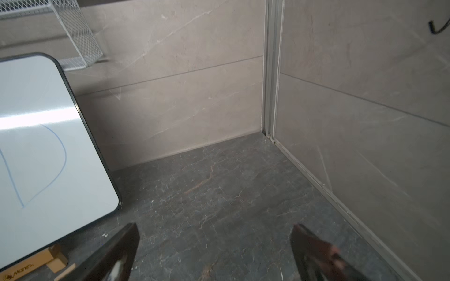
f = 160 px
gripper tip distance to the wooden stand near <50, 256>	344 millimeters
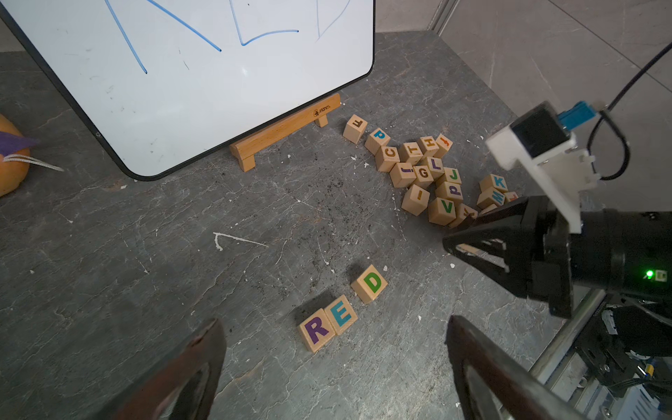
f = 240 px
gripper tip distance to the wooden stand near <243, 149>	261 millimeters
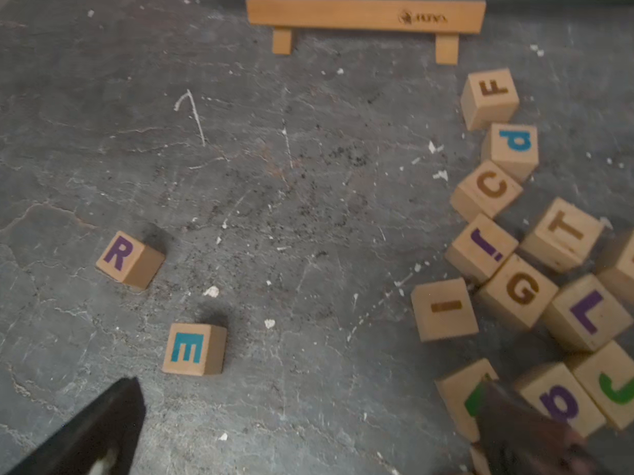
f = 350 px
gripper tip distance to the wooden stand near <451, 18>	261 millimeters
